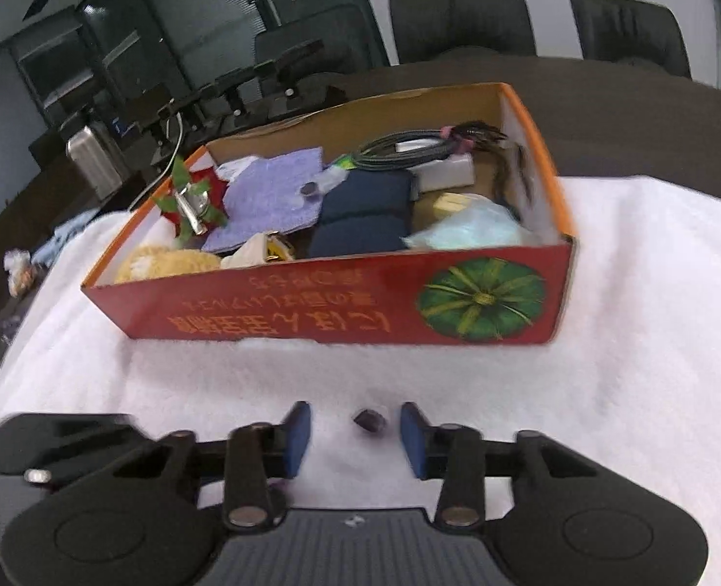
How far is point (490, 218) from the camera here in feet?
0.511

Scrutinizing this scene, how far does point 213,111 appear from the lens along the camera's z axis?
3.112 metres

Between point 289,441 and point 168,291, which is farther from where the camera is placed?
point 168,291

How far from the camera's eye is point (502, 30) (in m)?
0.886

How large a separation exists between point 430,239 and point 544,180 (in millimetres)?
66

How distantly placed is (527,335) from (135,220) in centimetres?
31.6

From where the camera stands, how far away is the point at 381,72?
68.2cm

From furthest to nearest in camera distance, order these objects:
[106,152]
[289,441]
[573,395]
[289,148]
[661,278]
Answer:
1. [106,152]
2. [289,148]
3. [661,278]
4. [573,395]
5. [289,441]

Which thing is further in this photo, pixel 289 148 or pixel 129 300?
pixel 289 148

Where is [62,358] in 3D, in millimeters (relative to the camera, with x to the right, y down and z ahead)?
(-329, 63, 294)

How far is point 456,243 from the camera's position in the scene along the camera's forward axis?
0.152 m

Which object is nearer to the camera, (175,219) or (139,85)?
(175,219)

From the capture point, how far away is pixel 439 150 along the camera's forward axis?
0.781 feet

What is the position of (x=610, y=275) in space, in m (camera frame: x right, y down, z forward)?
(0.150, -0.014, 0.180)

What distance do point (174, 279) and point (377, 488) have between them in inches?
5.88

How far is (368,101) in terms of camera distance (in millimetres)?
298

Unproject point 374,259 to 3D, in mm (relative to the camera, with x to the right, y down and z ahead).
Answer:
(6, -13, 143)

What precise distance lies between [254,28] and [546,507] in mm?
3377

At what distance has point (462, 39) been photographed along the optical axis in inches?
37.61

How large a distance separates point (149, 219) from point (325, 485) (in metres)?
0.278

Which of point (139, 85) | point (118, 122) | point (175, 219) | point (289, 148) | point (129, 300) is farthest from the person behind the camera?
point (139, 85)

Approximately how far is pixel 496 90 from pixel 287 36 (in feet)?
4.221

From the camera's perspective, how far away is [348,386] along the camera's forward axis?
18.2 centimetres
